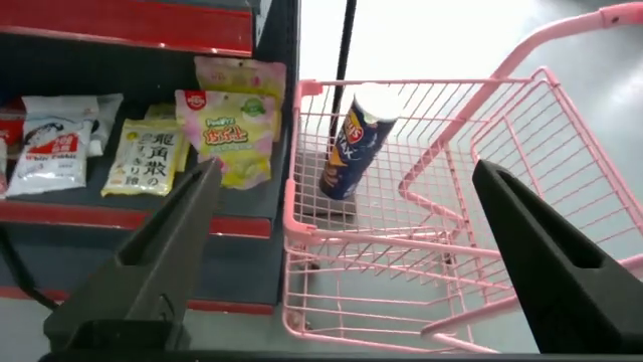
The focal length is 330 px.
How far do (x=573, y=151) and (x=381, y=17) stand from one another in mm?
1324

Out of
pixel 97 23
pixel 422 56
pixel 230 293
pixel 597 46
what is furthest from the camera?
pixel 597 46

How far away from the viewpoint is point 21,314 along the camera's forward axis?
3.052 feet

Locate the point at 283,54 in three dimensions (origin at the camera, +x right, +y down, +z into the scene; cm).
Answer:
(-7.0, -23.9, 62.7)

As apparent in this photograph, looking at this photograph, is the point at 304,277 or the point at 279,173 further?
the point at 304,277

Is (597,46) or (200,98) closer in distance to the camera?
(200,98)

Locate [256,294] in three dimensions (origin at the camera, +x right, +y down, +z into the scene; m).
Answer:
(-0.180, 0.321, 0.933)

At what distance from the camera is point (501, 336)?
1.078 metres

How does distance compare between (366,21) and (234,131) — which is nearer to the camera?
(234,131)

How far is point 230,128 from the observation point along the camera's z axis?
582 mm

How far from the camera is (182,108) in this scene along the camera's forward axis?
1.875 ft

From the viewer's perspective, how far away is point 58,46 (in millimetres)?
673

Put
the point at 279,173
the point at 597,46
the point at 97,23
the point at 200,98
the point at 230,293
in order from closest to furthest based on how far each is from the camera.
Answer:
the point at 97,23 < the point at 200,98 < the point at 279,173 < the point at 230,293 < the point at 597,46

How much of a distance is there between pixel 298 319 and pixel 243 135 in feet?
1.913

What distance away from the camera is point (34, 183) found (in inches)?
24.73

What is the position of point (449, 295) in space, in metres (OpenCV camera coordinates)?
(0.432, 0.383, 1.103)

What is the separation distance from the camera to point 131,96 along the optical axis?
2.541ft

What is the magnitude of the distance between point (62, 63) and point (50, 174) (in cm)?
25.3

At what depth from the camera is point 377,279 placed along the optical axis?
1.114m

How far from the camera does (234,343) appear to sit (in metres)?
0.945

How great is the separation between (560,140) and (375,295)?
1336 mm

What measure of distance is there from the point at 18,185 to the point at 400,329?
1024 mm

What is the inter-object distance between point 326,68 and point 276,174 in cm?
117.4
